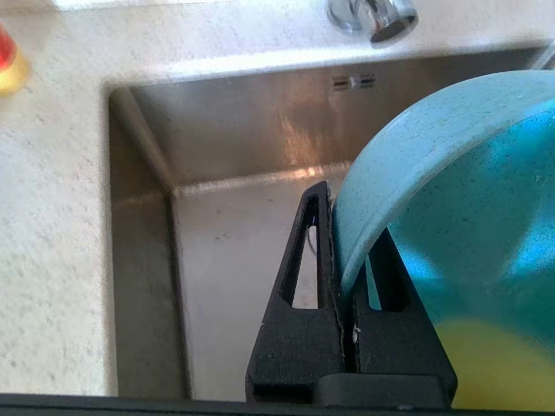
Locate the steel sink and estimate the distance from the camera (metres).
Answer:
(236, 145), 0.469 metres

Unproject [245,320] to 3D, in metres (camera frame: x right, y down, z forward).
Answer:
(-0.039, 0.141, 0.473)

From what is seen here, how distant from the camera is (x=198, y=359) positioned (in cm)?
45.2

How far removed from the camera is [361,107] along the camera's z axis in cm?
45.6

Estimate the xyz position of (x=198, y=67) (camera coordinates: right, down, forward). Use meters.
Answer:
(-0.075, -0.134, 0.364)

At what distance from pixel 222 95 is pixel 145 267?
0.188 metres

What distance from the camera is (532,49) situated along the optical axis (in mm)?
421

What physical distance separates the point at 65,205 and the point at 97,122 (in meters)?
0.078

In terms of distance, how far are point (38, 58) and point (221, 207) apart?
258 mm

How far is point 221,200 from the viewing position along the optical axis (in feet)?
1.728

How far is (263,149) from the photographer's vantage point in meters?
0.490

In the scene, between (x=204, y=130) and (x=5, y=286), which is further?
(x=204, y=130)

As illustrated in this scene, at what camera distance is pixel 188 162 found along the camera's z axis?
18.85 inches

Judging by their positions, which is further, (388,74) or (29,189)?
(388,74)

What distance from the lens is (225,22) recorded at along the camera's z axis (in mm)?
388

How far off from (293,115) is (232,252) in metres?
0.194

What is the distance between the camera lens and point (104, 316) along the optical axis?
0.886 feet
